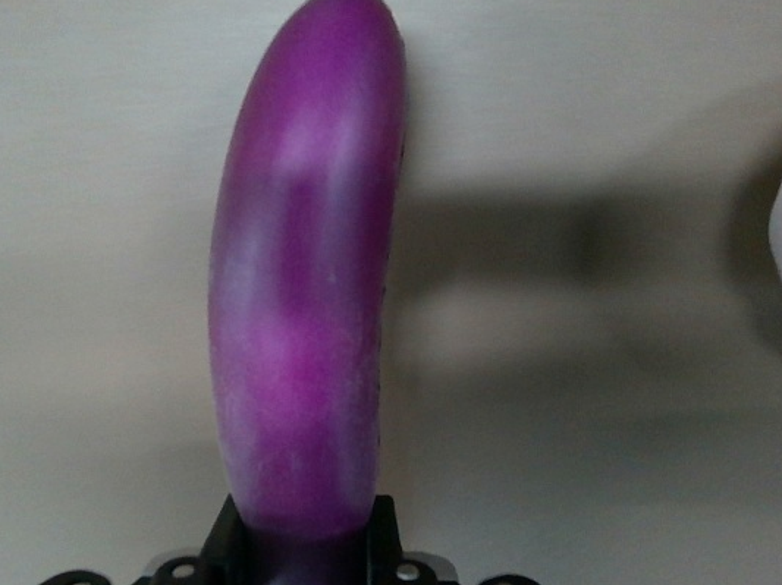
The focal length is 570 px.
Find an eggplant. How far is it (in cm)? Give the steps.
Location: (300, 247)
Opposite edges: (208, 312), (379, 326)
Apparent span = sqrt((379 - 208)^2 + (326 - 312)^2) = 172 px
Actual span ≈ 3.6 cm
Depth = focal length * actual span / apparent span = 570 * 3.6 / 172 = 11.9 cm
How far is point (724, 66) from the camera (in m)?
0.14
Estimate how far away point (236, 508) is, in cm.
14.8
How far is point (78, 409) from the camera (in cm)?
20.2
